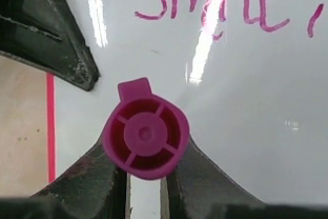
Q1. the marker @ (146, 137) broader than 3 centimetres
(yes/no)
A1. No.

